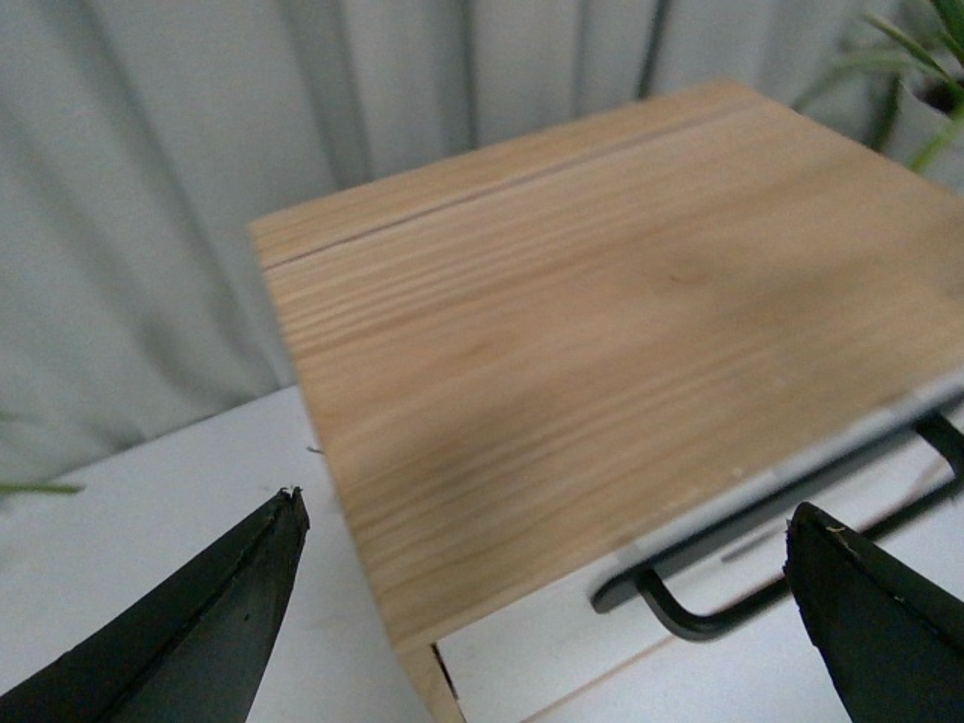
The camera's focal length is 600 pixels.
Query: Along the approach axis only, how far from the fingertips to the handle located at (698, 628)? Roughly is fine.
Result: ~7 centimeters.
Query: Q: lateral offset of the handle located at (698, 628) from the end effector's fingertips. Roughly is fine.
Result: Right 7 centimeters.
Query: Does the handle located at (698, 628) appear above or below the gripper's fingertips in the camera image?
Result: Below.
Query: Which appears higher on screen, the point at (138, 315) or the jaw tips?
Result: The point at (138, 315).
